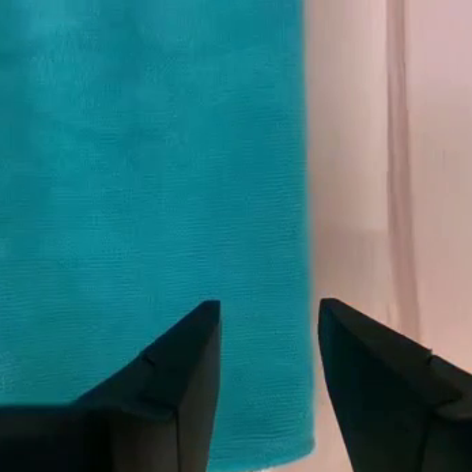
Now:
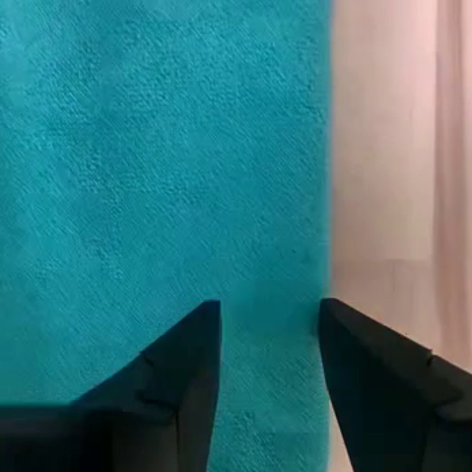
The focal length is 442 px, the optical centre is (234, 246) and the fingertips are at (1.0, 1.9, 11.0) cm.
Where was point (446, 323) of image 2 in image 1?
[399, 283]
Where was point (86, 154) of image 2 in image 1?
[111, 160]
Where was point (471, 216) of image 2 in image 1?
[415, 195]
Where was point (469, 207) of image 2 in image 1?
[414, 187]
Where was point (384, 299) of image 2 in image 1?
[352, 265]
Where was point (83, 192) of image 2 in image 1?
[109, 191]
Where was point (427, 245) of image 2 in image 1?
[384, 218]
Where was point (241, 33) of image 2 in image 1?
[235, 61]
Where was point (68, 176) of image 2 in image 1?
[97, 178]
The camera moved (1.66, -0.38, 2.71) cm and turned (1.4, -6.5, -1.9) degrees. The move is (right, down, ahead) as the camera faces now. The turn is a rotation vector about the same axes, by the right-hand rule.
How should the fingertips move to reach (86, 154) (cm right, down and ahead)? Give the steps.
Match in image 1: (111, 160)
Lens distortion: small
Without the rotation = (111, 160) rotated by (-1.4, 6.5, 1.9) degrees = (167, 170)
Shift in x = 167 - 86 = 81 px
Pixels from centre = 167 - 234 = -67 px
Depth = (focal length × move right - pixels from centre × move ahead) / shift = (442 × 1.66 - (-67) × 2.71) / 81 = (733.72 - (-181.57)) / 81 = 915.29 / 81 = 11.3 cm
Right of the camera = (x - centre x) × depth / focal length = (86 - 234) × 11.3 / 442 = -3.8 cm
Down from the camera = (y - centre y) × depth / focal length = (154 - 246) × 11.3 / 442 = -2.4 cm
Offset = (right, down, depth) - fingertips = (-3.8, -2.4, 11.3) - (1.0, 1.9, 11.0) = (-4.8, -4.3, 0.3) cm
Would closing now pinch that exact spot? no
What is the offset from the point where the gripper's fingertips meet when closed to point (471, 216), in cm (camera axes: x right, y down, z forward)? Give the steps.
Match in image 1: (415, 195)
Lens distortion: small
Without the rotation = (415, 195) rotated by (-1.4, 6.5, 1.9) degrees = (478, 211)
Shift in x = 478 - 471 = 7 px, too small to triangulate
Depth by eye ≈ 11.7 cm
Right of the camera = (x - centre x) × depth / focal length = (471 - 234) × 11.7 / 442 = 6.3 cm
Down from the camera = (y - centre y) × depth / focal length = (216 - 246) × 11.7 / 442 = -0.8 cm
Offset = (right, down, depth) - fingertips = (6.3, -0.8, 11.7) - (1.0, 1.9, 11.0) = (5.3, -2.7, 0.7) cm
Would closing now pinch that exact spot? no
